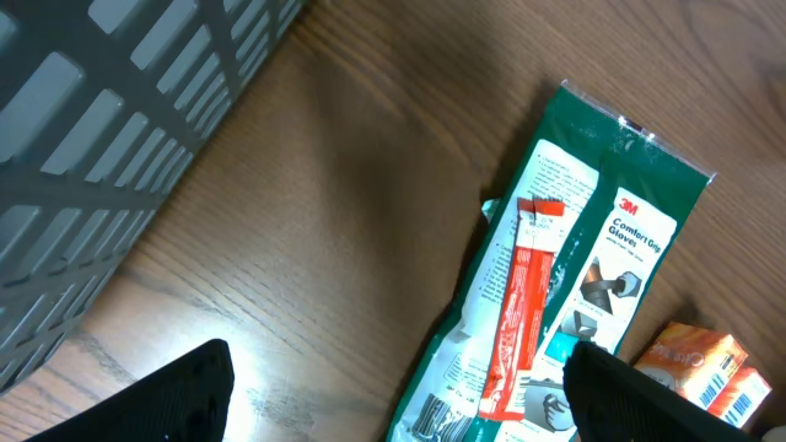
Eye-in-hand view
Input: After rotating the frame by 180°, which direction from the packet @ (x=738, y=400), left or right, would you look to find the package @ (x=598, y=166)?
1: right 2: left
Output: 1
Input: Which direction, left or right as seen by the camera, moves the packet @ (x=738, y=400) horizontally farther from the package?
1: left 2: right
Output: 2
